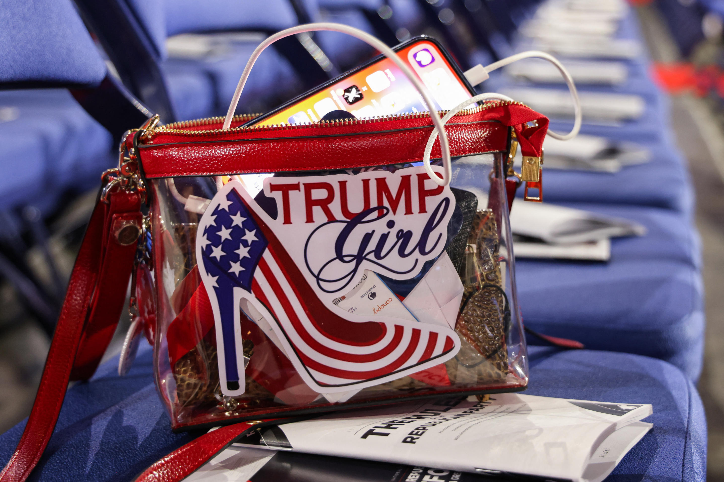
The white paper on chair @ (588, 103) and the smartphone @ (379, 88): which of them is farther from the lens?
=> the white paper on chair
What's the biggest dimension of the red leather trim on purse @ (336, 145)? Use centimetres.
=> about 24.5 centimetres
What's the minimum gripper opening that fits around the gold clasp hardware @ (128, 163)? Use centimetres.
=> about 2.0 centimetres
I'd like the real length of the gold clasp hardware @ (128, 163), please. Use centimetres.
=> about 6.3 centimetres
